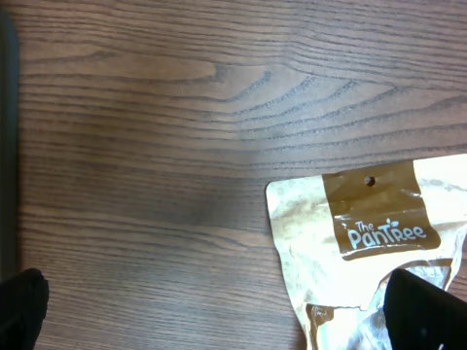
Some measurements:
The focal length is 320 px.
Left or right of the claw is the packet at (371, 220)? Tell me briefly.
Going by the photo, right.

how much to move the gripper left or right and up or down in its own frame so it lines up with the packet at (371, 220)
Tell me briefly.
You'd move 12.1 cm to the right and 6.1 cm down.

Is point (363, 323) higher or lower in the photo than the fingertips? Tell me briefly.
Point (363, 323) is lower in the photo.

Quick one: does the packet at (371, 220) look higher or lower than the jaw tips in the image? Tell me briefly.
In the image, the packet at (371, 220) appears higher than the jaw tips.

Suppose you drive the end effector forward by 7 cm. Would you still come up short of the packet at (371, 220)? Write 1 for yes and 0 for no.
1

